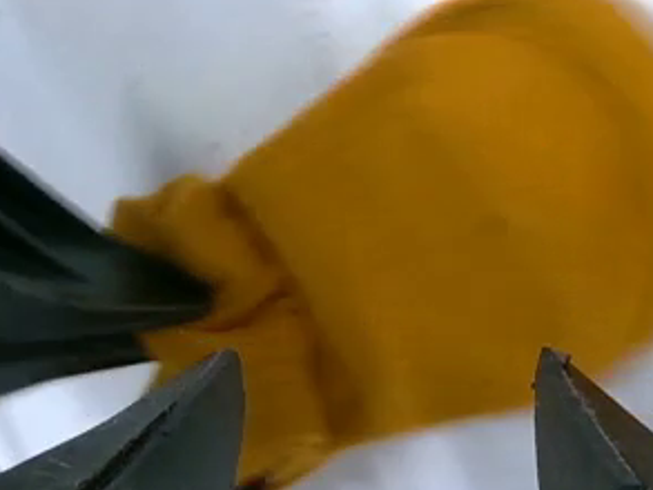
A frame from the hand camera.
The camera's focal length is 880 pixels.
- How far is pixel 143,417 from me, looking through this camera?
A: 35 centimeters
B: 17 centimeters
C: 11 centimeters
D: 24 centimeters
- C
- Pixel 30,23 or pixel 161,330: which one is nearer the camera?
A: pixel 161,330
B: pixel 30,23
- A
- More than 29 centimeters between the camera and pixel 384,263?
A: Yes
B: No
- B
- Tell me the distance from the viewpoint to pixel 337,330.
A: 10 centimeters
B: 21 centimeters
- B
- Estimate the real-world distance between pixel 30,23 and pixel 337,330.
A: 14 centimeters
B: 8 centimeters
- A
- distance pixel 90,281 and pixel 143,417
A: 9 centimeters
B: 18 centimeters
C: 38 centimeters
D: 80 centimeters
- A
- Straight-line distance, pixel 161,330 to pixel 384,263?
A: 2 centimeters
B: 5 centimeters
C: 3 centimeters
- B
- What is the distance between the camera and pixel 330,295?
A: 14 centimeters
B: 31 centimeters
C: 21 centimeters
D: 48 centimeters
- C
